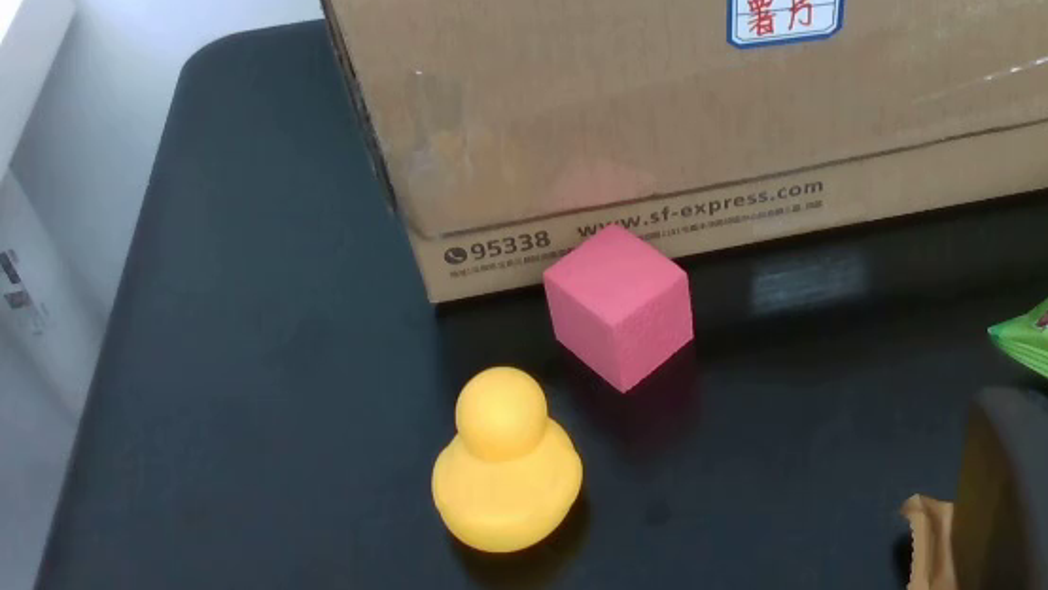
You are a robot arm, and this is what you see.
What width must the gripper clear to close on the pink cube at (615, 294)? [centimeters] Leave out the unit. 5.0
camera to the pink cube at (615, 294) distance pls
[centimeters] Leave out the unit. 37.8
